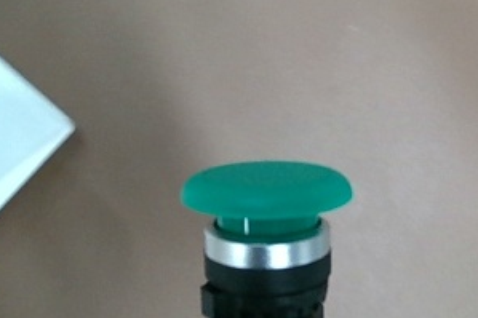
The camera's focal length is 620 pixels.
Operator: Length of the green-capped button at (256, 198)?
Robot: 3.9 centimeters.
Operator: What's the z-distance of the green-capped button at (256, 198) from the camera?
Robot: 13.9 centimeters.
